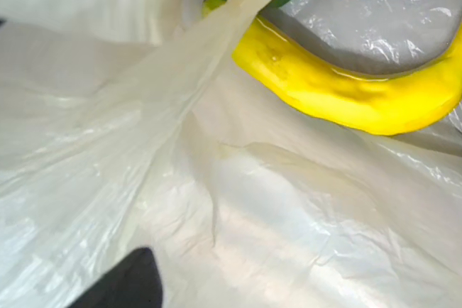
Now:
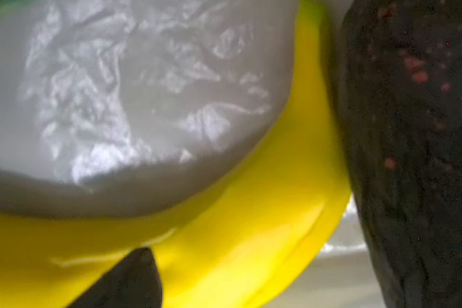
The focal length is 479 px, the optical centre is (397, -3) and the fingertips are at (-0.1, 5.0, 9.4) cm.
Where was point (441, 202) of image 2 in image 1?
out of view
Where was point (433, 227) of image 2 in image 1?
out of view
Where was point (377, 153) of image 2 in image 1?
out of view
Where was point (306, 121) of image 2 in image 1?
[456, 59]
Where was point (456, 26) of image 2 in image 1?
out of view
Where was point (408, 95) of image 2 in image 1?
out of view
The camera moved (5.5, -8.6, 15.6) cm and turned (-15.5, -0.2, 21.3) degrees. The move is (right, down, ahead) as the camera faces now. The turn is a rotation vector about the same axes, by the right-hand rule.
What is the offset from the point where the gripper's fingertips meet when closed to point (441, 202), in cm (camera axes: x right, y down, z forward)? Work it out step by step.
In image 1: out of view, so can't triangulate
Depth by eye ≈ 9.4 cm
Right of the camera ≈ 0.9 cm
Down from the camera ≈ 3.8 cm
From the fingertips = (right, down, depth) - fingertips = (0.9, 3.8, 9.4) - (-0.1, 5.0, 9.4) = (1.0, -1.2, 0.0) cm
Between the fingers? maybe
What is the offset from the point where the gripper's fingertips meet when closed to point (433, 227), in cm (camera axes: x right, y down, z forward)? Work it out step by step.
In image 1: out of view, so can't triangulate
Depth by eye ≈ 9.4 cm
Right of the camera ≈ 0.7 cm
Down from the camera ≈ 4.2 cm
From the fingertips = (right, down, depth) - fingertips = (0.7, 4.2, 9.4) - (-0.1, 5.0, 9.4) = (0.8, -0.8, 0.0) cm
Between the fingers? yes
